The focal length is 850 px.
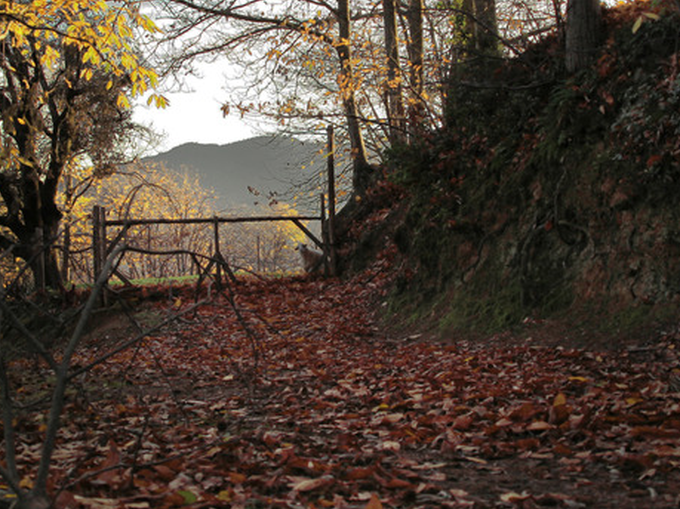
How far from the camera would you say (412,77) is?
42.4 ft

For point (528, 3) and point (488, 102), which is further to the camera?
point (528, 3)

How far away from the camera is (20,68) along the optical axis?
17.6m

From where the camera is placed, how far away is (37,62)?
693 inches

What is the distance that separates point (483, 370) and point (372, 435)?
2.28m

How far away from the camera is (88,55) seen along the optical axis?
7.85 m

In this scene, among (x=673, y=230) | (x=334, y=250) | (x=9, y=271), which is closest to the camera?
(x=673, y=230)

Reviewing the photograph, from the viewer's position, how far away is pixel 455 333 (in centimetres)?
975

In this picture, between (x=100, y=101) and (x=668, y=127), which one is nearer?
(x=668, y=127)

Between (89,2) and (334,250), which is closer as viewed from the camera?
(89,2)

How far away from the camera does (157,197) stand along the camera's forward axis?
40.2m

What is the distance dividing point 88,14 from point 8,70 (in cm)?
1045

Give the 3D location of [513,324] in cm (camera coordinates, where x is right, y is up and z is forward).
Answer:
(181, -73, 913)

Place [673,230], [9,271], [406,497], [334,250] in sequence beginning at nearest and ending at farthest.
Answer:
[406,497] < [673,230] < [9,271] < [334,250]

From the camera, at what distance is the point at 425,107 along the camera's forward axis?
12485 mm

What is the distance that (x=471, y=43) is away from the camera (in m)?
11.6

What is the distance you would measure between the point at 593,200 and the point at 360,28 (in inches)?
442

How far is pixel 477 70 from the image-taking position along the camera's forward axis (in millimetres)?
11392

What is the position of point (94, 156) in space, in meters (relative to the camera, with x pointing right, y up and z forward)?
(-6.23, 2.50, 20.93)

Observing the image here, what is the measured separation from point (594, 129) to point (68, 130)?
1332 centimetres

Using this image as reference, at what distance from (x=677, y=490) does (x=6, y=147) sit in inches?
288

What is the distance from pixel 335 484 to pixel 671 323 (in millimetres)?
4698

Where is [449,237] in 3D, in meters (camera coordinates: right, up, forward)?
(1.41, 0.24, 11.19)
